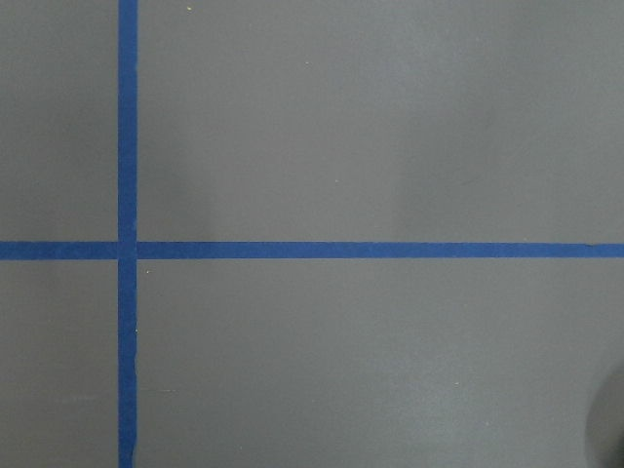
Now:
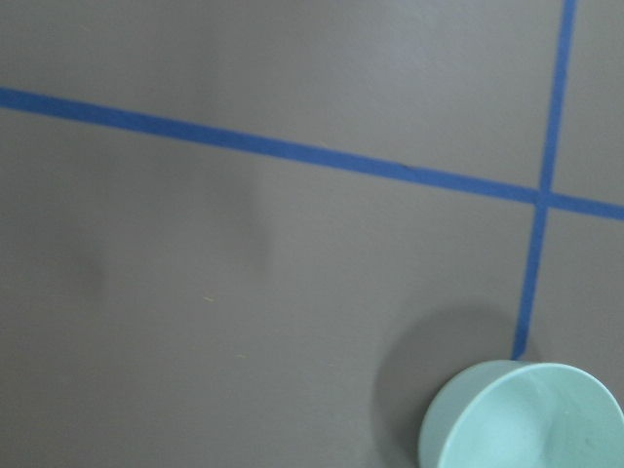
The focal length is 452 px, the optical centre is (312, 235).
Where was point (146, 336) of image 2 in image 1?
[421, 419]
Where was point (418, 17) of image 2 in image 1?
[594, 123]
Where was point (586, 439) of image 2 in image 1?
out of view
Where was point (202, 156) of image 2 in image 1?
[446, 269]
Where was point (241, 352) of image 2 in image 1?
[489, 419]
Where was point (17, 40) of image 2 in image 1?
[303, 202]
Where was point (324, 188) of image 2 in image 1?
[537, 277]
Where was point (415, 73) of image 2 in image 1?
[596, 170]
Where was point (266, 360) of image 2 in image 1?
[508, 421]
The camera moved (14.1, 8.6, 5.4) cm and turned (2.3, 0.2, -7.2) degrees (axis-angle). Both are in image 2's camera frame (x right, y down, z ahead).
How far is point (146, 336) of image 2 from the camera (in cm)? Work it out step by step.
Same point in image 1: (421, 419)
Lens distortion: small
Corrected for the turn = (421, 419) rotated by (-2.3, -0.2, 7.2) degrees = (396, 453)
Shift in x = 396 − 146 = 250 px
Pixels from centre = 396 − 312 = 84 px
Depth = (focal length × move right − pixels from centre × move ahead) / shift = (452 × 14.1 − 84 × 5.4) / 250 = (6373.2 − 453.6) / 250 = 5919.6 / 250 = 23.7 cm
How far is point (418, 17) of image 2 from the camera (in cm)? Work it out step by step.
Same point in image 1: (594, 123)
Lens distortion: small
Corrected for the turn = (594, 123) rotated by (-2.3, -0.2, 7.2) degrees = (600, 178)
Shift in x = 600 − 418 = 182 px
Pixels from centre = 600 − 312 = 288 px
Depth = (focal length × move right − pixels from centre × move ahead) / shift = (452 × 14.1 − 288 × 5.4) / 182 = (6373.2 − 1555.2) / 182 = 4818 / 182 = 26.5 cm
